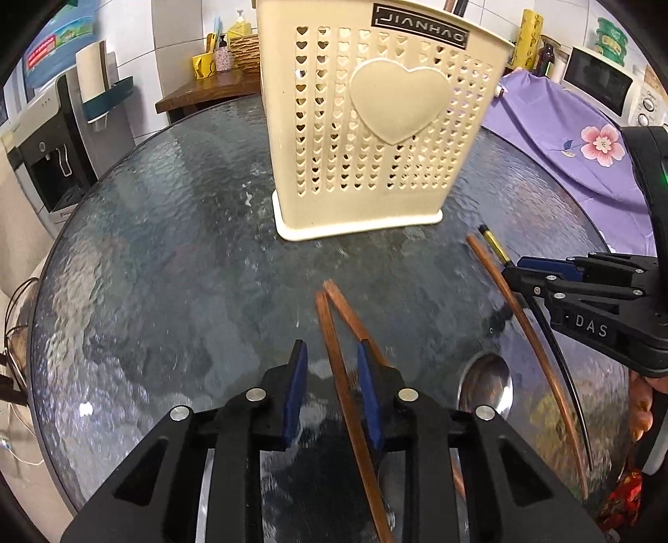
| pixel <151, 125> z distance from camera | 57.7 centimeters |
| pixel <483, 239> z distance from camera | 19.3 centimeters |
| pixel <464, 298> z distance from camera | 15.8 centimeters |
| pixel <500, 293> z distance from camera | 16.2 centimeters |
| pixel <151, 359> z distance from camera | 12.1 centimeters |
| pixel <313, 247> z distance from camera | 17.4 centimeters |
